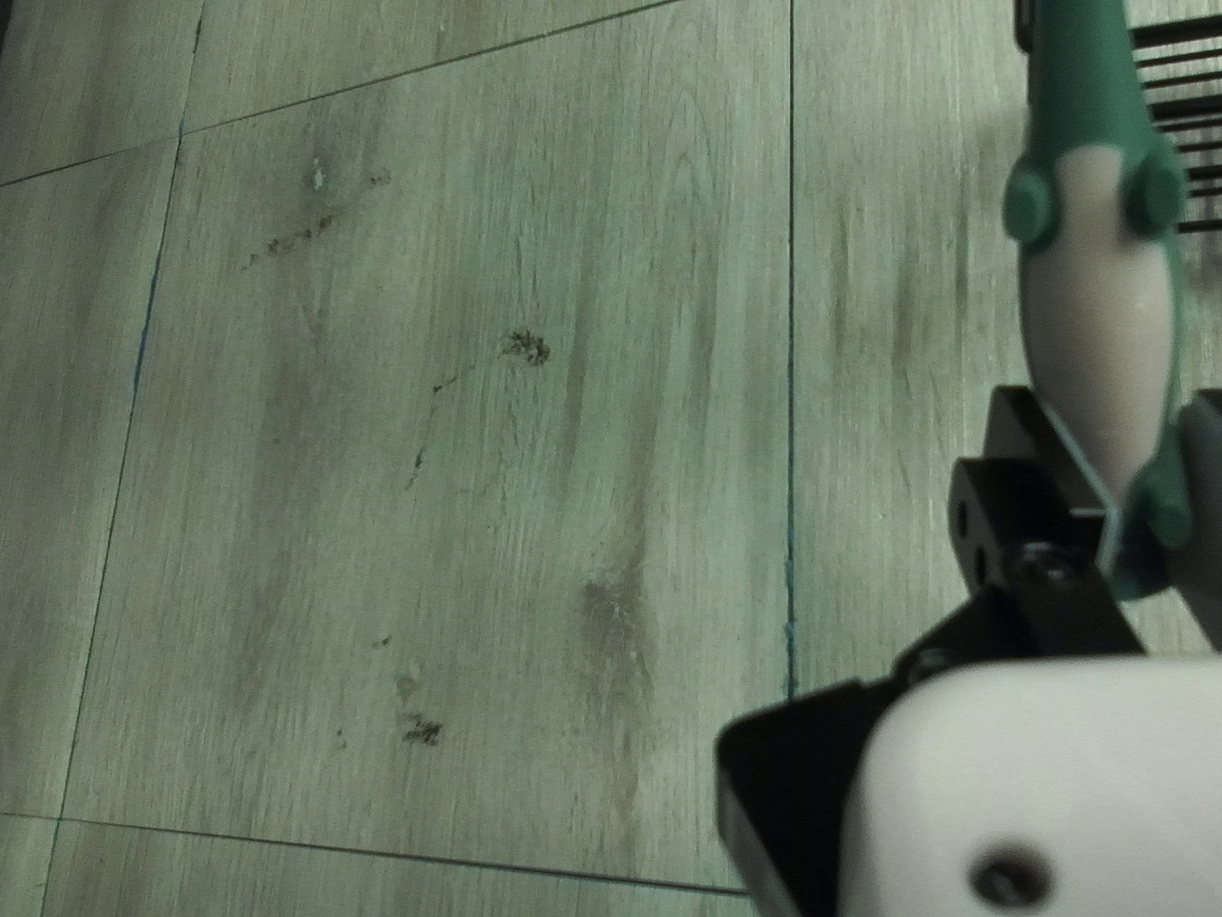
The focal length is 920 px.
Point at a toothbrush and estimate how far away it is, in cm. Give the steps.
Location: (1095, 202)
Edge pixels: (1021, 299), (1182, 298)
Apparent size = sqrt((1182 - 1021)**2 + (299 - 298)**2) = 161 px
Actual size ~ 2.2 cm
Distance = focal length * actual size / apparent size = 920 * 2.2 / 161 = 12.6 cm
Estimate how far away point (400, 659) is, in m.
0.323
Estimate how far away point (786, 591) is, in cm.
27.6
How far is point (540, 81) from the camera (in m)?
0.358
